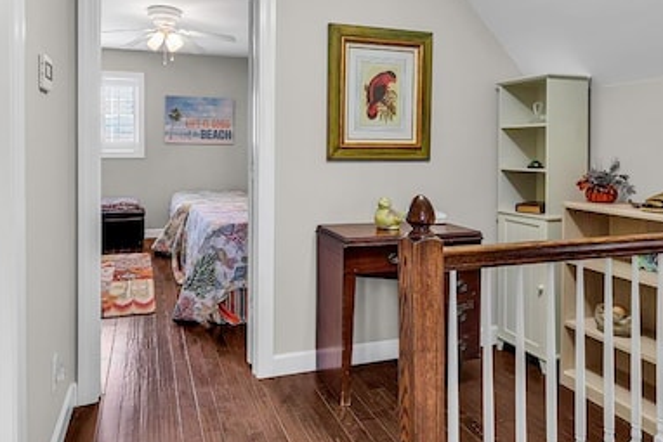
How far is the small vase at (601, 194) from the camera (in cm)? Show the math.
Edges: (584, 193), (618, 195)
True size ≈ 18.3 cm
Apparent size = √((618 − 584)² + (195 − 193)²) = 34 px
Focal length ≈ 530 px
Depth = focal length × true size ÷ apparent size = 530 × 18.3 ÷ 34 = 285.3 cm
